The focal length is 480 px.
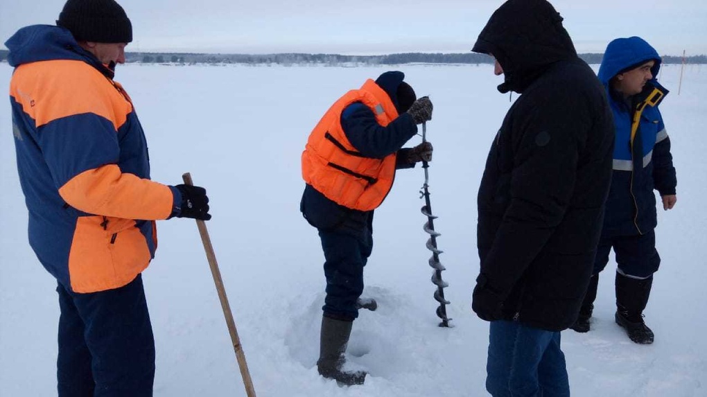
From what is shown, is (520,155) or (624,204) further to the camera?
(624,204)

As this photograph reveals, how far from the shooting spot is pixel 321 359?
2875 mm

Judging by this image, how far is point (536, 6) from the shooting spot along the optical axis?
1.70 metres

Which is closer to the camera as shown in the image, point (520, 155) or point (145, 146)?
point (520, 155)

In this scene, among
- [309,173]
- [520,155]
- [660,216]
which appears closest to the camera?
[520,155]

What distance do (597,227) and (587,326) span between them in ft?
6.14

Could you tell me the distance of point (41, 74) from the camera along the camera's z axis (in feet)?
5.45

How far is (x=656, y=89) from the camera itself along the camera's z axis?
9.56 feet

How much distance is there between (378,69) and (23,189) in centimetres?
5204

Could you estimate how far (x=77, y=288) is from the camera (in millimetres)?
1878

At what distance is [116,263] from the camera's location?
1908mm

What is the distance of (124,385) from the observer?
2.03 m

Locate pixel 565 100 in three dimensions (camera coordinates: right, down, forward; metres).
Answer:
(0.71, -0.33, 1.59)

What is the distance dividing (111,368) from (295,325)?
1.56 meters

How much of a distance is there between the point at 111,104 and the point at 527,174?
1.55 meters

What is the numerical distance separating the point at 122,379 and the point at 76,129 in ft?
3.51

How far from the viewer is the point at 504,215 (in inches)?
69.3

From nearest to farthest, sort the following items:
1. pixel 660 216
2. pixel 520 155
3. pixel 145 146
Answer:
1. pixel 520 155
2. pixel 145 146
3. pixel 660 216

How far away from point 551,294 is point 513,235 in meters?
0.32

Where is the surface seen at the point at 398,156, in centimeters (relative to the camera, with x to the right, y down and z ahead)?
(31, -28, 326)

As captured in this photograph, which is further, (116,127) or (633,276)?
(633,276)

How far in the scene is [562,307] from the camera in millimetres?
1825

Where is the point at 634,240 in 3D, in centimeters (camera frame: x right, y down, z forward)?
(181, 27, 307)
